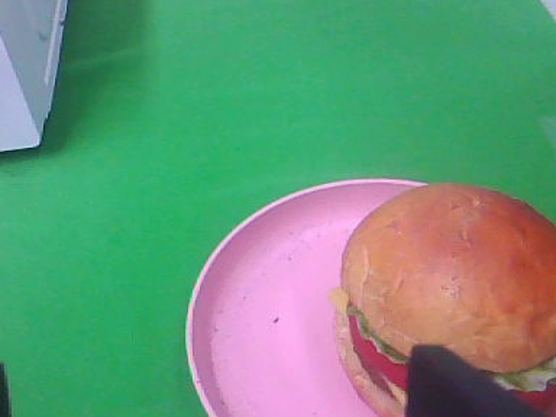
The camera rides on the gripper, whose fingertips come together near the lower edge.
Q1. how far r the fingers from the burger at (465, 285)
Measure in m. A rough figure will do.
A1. 0.21

